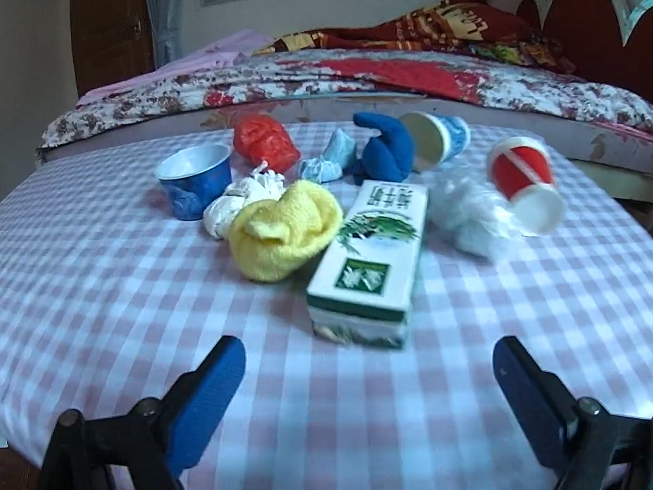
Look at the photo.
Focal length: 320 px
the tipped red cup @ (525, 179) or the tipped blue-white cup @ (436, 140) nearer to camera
The tipped red cup
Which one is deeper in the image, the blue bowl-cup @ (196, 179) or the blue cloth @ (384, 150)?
The blue cloth
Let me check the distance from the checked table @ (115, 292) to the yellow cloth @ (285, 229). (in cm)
16.2 cm
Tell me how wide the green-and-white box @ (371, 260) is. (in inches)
2.1 in
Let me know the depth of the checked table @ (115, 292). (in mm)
197 mm
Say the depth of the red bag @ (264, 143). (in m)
0.324 m
